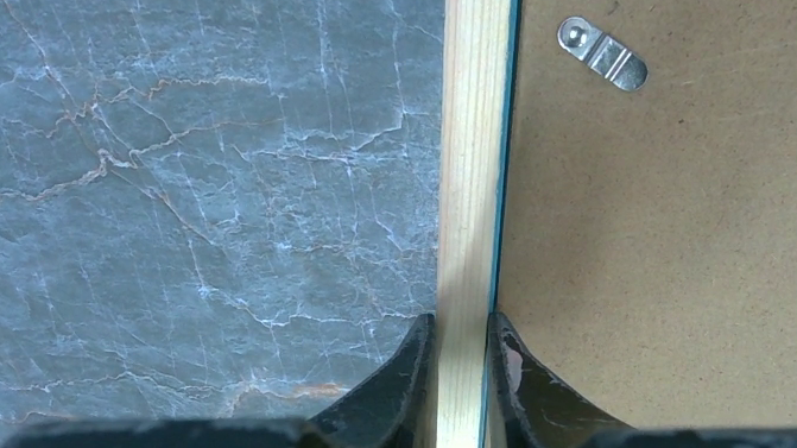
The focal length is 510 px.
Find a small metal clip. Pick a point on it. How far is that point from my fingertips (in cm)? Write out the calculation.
Where the fingertips would meet: pixel (464, 326), depth ≈ 14.9 cm
Small metal clip: pixel (590, 45), depth ≈ 12.7 cm
Forward = object depth - fingertip depth = 12.7 - 14.9 = -2.2 cm
Right of the fingertips ≈ 3.2 cm
Down from the fingertips ≈ -7.2 cm
Straight-line distance = √(forward² + right² + down²) = √((-2.2)² + 3.2² + (-7.2)²) = 8.2 cm
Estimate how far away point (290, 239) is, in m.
0.17
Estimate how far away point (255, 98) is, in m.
0.15
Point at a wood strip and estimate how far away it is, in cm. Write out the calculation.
Position in the image: (457, 290)
Edge pixels: (439, 259), (492, 260)
Size in the image = √((492 - 439)² + (260 - 259)²) = 53 px
Physical size ≈ 1.5 cm
Depth = focal length × physical size / size in the image = 510 × 1.5 / 53 = 14.4 cm
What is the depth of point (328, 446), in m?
0.04
